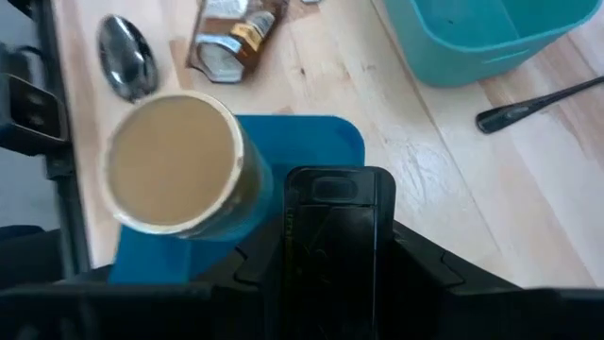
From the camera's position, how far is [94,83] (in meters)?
0.26

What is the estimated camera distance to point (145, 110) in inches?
4.80

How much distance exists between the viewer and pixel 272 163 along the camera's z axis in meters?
0.22

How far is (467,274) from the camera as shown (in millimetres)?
62

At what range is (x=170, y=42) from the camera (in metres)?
0.27

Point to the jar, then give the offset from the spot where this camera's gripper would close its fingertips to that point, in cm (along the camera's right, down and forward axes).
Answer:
[175, 165], offset (-5.9, -2.1, 0.8)

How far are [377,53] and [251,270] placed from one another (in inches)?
8.91

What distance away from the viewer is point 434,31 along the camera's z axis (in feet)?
0.79

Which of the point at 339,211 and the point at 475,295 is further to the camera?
the point at 339,211

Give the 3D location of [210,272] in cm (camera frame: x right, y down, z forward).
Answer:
(-1.9, 2.1, 6.3)

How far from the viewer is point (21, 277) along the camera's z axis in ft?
0.74

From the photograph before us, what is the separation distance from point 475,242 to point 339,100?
0.14 metres

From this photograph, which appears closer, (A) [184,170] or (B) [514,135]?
(A) [184,170]

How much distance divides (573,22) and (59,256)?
37.5 centimetres

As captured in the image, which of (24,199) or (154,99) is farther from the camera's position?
(24,199)

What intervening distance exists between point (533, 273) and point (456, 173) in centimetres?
7.8

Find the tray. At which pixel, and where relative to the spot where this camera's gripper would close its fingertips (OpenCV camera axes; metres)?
(316, 146), offset (-0.001, -0.034, 0.085)

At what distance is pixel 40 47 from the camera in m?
0.28

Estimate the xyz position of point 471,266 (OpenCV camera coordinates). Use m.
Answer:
(0.037, 0.020, 0.066)
